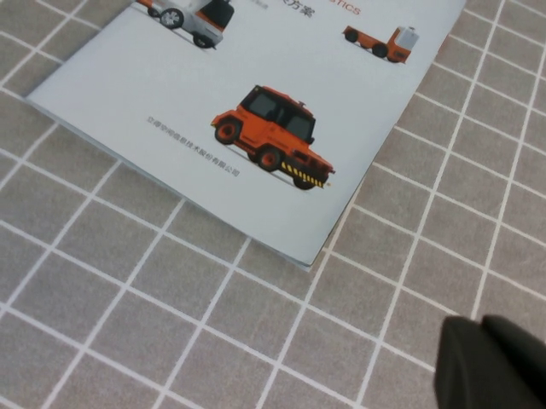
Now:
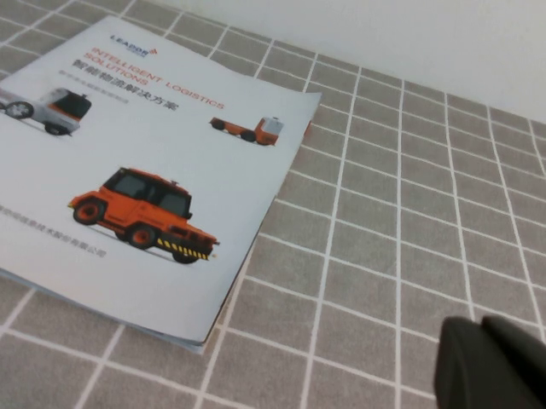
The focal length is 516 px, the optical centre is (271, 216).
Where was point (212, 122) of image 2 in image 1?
[345, 32]
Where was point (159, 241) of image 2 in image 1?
[283, 165]
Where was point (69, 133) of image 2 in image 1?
[214, 45]
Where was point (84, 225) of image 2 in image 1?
[223, 144]
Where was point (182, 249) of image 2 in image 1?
[301, 174]
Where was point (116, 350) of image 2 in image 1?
[243, 259]
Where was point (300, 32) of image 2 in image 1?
out of view
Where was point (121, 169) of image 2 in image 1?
[256, 87]
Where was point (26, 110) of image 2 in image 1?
[177, 18]
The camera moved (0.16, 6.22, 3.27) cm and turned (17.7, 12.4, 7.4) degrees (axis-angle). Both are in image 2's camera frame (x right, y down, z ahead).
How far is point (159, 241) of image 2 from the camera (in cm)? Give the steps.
In image 1: (283, 165)
Lens distortion: small
Corrected for the turn = (283, 165) rotated by (-17.7, -12.4, -7.4) degrees = (172, 333)
Disparity in y = 333 - 241 = 92 px
Pixels from centre = 333 - 216 = 117 px
Depth = (focal length * move down - pixels from centre * move ahead) / disparity = (516 * 6.22 - 117 * 3.27) / 92 = (3209.52 - 382.59) / 92 = 2826.93 / 92 = 30.7 cm
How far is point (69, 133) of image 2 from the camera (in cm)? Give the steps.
In image 1: (214, 45)
Lens distortion: small
Corrected for the turn = (214, 45) rotated by (-17.7, -12.4, -7.4) degrees = (90, 222)
Disparity in y = 222 - 133 = 89 px
Pixels from centre = 222 - 216 = 6 px
Depth = (focal length * move down - pixels from centre * move ahead) / disparity = (516 * 6.22 - 6 * 3.27) / 89 = (3209.52 - 19.62) / 89 = 3189.9 / 89 = 35.8 cm
